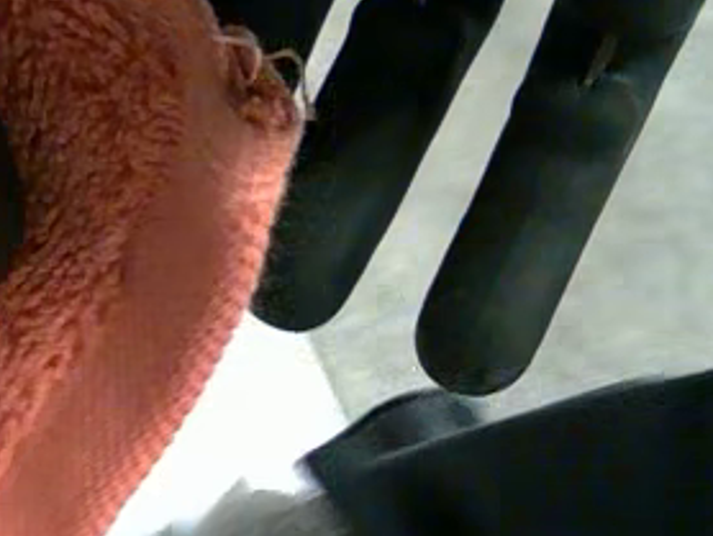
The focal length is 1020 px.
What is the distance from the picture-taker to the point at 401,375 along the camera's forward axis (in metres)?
0.536

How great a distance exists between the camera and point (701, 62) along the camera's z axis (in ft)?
1.646

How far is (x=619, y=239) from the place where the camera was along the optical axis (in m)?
0.522

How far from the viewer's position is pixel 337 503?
17.2cm

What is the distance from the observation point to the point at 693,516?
128 mm

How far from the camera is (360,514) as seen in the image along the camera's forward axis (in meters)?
0.167

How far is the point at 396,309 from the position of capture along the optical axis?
532 mm
